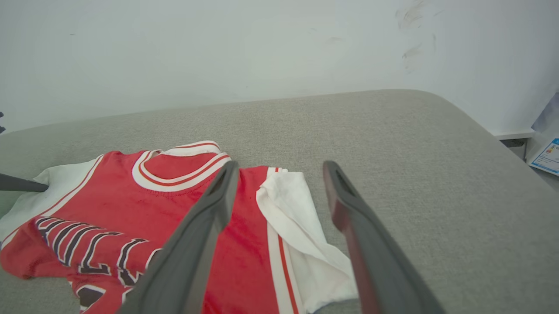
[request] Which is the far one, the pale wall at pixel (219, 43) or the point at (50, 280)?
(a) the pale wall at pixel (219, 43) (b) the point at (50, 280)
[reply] (a)
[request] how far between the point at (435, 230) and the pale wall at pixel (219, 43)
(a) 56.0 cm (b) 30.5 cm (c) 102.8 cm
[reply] (a)
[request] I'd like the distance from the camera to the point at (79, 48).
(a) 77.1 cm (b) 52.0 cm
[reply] (b)
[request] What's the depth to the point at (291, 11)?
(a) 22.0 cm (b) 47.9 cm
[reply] (b)
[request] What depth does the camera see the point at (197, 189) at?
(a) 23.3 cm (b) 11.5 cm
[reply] (a)
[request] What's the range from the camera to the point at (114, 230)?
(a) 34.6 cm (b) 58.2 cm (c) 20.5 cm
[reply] (c)
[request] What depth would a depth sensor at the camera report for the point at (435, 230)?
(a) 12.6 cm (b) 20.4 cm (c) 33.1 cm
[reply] (b)
